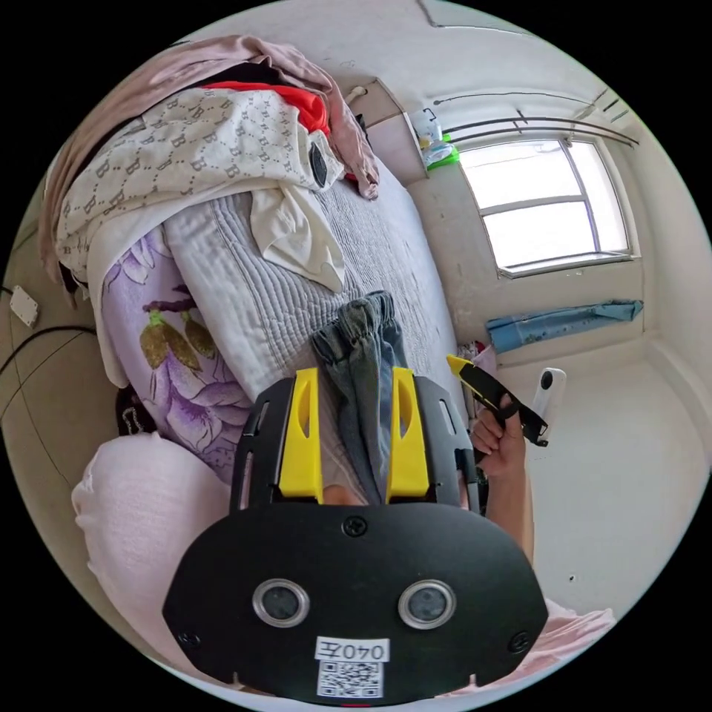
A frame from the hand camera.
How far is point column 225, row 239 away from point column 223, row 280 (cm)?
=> 4.0cm
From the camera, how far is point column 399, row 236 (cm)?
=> 70.4cm
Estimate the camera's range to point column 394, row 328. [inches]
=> 10.8in
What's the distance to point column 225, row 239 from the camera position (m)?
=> 0.128m
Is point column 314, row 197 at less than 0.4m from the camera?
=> Yes
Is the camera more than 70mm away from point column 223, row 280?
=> Yes
